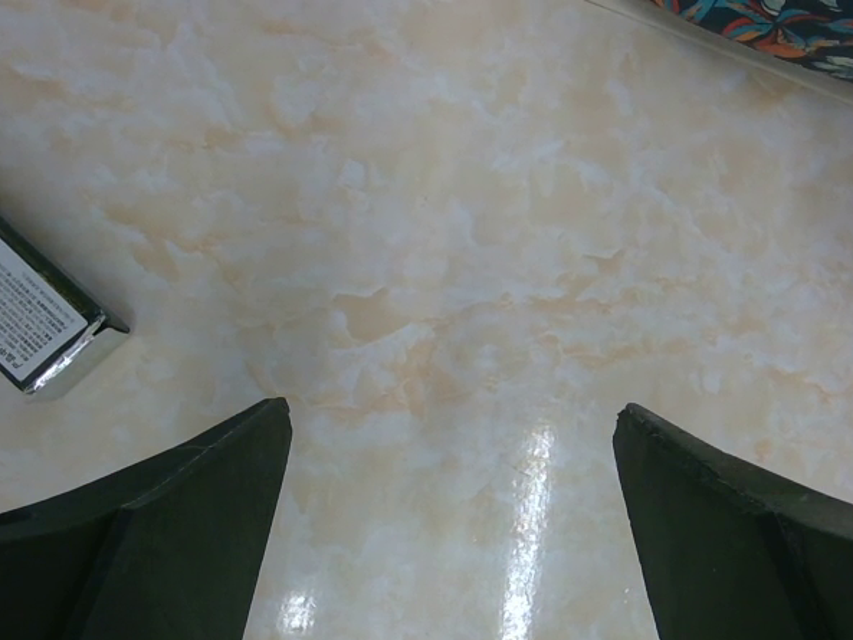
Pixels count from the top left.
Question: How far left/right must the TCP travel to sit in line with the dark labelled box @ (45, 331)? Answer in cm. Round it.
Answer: The lateral offset of the dark labelled box @ (45, 331) from the gripper fingertips is 17 cm left.

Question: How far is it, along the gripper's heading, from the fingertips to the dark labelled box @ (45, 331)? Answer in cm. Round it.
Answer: The forward distance from the fingertips along the approach axis to the dark labelled box @ (45, 331) is 7 cm.

